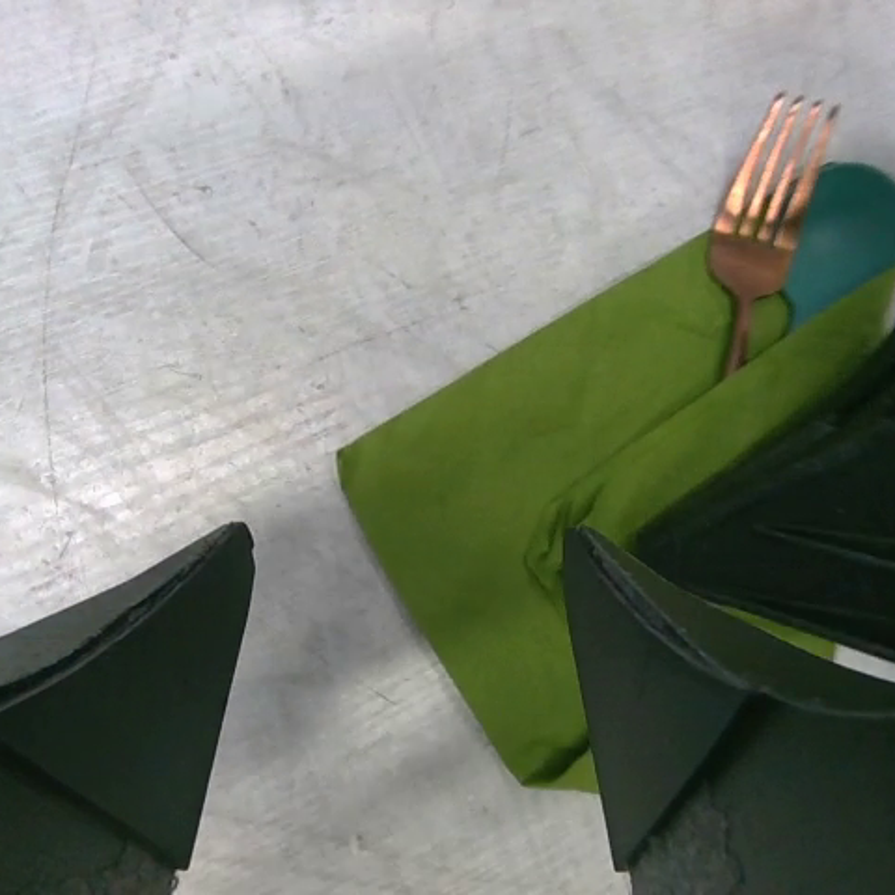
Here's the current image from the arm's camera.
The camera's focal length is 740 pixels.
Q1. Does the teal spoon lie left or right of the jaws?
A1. Right

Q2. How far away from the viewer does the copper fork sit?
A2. 233 mm

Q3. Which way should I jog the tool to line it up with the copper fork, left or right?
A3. Right

